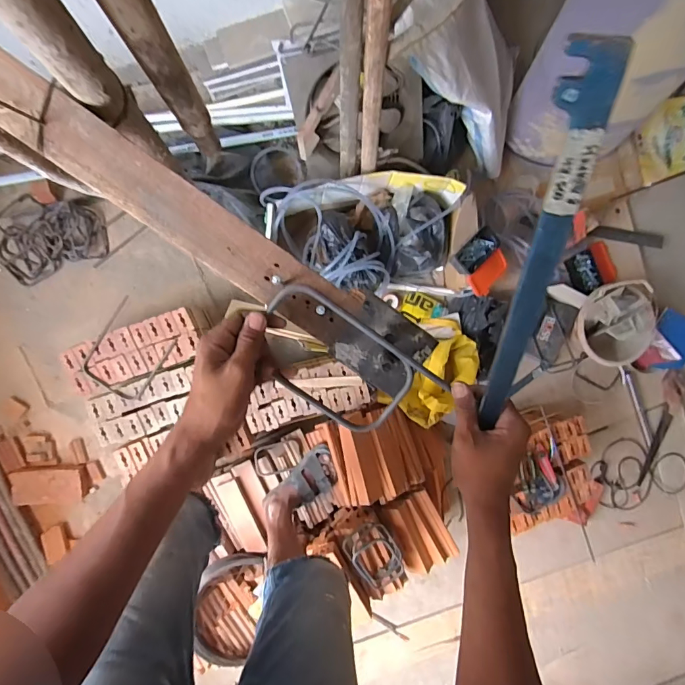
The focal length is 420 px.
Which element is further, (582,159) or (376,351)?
(376,351)

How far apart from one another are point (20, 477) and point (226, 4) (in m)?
1.456

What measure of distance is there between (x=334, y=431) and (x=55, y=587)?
34.16 inches

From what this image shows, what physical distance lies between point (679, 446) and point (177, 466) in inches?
72.24

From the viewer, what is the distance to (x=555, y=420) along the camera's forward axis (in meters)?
1.247

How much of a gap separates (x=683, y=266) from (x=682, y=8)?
98.2cm

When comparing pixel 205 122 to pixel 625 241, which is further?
pixel 625 241

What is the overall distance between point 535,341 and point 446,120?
0.725m

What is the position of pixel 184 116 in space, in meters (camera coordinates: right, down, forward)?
(-0.188, -0.270, 0.536)

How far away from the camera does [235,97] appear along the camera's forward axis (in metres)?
1.301

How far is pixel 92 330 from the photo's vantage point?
1.347 m

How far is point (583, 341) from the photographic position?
131.4cm

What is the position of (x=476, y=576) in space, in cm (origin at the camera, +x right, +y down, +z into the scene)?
(12.7, 22.2, 38.4)

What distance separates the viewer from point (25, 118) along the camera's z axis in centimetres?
40.5

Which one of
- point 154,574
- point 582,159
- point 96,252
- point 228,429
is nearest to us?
point 582,159

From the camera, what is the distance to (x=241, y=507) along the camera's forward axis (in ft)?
3.896

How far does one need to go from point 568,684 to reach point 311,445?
1.402 meters

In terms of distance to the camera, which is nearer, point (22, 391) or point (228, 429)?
point (228, 429)

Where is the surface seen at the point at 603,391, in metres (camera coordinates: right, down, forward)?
(0.938, 0.179, 1.475)

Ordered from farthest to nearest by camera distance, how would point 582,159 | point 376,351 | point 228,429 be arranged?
point 376,351
point 228,429
point 582,159

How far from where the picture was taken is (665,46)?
99.4 centimetres

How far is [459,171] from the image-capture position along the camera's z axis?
1.357 metres

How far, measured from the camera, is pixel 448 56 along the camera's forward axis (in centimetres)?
103.3
